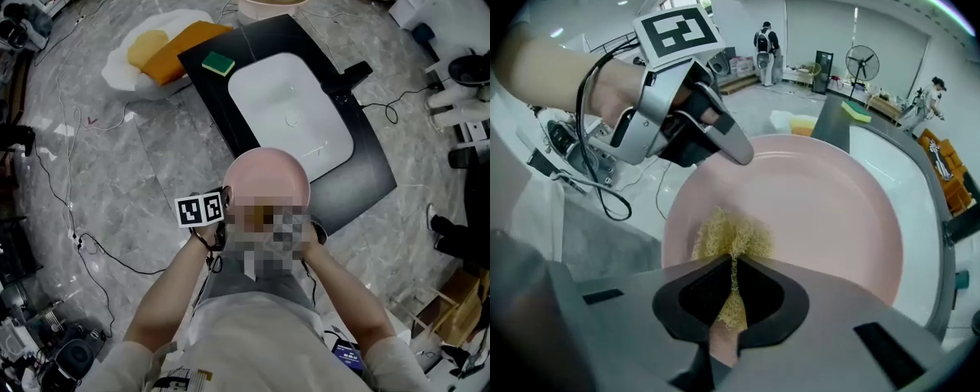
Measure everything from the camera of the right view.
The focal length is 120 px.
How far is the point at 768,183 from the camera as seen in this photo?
154mm

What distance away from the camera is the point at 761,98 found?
2015 mm

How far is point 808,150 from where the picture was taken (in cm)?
14.8

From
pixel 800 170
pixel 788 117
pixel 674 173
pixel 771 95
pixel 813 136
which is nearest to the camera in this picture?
pixel 800 170

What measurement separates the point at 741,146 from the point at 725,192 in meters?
0.058

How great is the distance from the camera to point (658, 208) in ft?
3.569

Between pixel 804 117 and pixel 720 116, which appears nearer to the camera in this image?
pixel 720 116

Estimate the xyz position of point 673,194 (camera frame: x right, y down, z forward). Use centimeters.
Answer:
(-59.5, -1.3, 113.6)

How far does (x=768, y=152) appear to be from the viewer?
0.518 feet

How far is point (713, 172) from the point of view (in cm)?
15.3

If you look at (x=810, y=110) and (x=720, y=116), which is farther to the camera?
(x=810, y=110)

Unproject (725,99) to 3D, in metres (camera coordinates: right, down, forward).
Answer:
(-0.222, -2.033, 2.198)

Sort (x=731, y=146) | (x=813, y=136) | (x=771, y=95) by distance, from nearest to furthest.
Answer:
(x=731, y=146) < (x=813, y=136) < (x=771, y=95)

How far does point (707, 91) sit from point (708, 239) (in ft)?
0.447

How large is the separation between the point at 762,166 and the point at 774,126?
995 millimetres

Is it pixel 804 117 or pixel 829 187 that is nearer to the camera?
pixel 829 187

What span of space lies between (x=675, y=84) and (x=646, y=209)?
134.9cm

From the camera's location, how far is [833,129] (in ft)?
0.681

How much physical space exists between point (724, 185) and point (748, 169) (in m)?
0.038

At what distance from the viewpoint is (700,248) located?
0.118m

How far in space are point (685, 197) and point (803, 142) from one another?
0.562 ft

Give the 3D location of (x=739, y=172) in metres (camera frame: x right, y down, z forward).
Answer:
(0.006, -0.031, 0.158)

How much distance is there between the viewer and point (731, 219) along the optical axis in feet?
0.406
